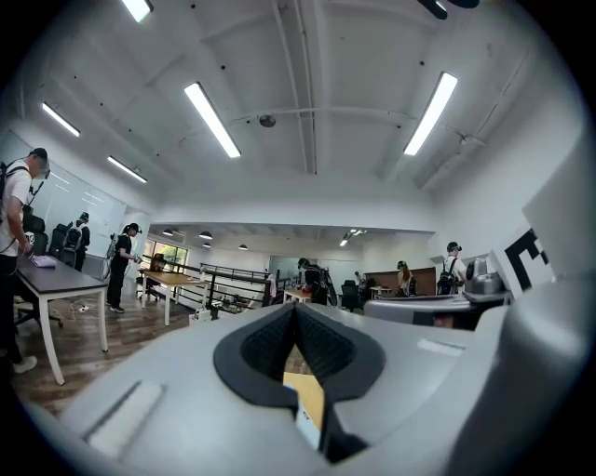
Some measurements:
> Tell me if the spot at pixel [181, 154] is nearer to the camera than 2 metres. True or false?
False
> Tell me how far into the scene the spot at pixel [241, 163] sits, measured from the camera. Tell me briefly.
Looks like 3.16 metres.
> So how far away from us is the spot at pixel [422, 195] in this picture? Tell me briefly.
Roughly 2.61 metres from the viewpoint.
> Which one is deeper in the image, the spot at pixel [239, 185] or the spot at pixel [297, 136]? Answer in a sentence.
My answer is the spot at pixel [239, 185].
